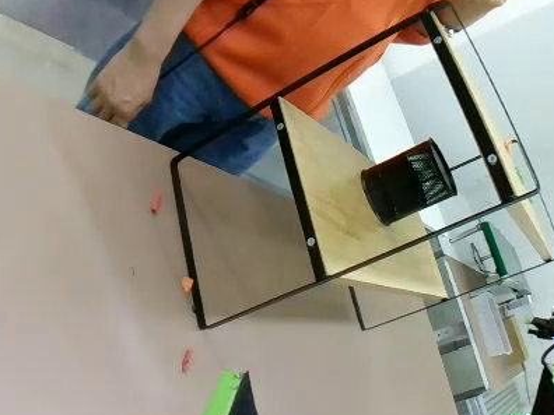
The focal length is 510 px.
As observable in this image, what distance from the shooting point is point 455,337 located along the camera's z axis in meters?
2.479

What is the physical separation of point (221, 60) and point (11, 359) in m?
0.498

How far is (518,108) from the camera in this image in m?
2.840

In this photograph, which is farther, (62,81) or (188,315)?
(62,81)

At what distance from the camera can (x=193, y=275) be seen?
54.6 centimetres

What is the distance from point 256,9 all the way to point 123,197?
32.0cm

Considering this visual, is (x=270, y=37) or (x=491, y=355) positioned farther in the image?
(x=491, y=355)

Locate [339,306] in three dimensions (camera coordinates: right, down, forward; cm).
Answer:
(9.9, 16.0, 80.2)

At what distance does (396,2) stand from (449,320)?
2125 millimetres

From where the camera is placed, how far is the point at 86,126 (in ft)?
1.641

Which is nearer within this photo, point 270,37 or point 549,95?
point 270,37

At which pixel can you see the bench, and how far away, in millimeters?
(9,317), 346 millimeters

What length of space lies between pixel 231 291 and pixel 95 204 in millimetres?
201

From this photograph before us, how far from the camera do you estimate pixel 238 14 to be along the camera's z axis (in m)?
0.659

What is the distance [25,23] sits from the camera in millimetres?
1654

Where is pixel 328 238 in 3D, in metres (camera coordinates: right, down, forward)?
(0.048, 0.029, 0.478)

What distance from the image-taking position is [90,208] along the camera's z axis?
46.5 centimetres

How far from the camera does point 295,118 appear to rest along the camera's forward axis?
536 mm
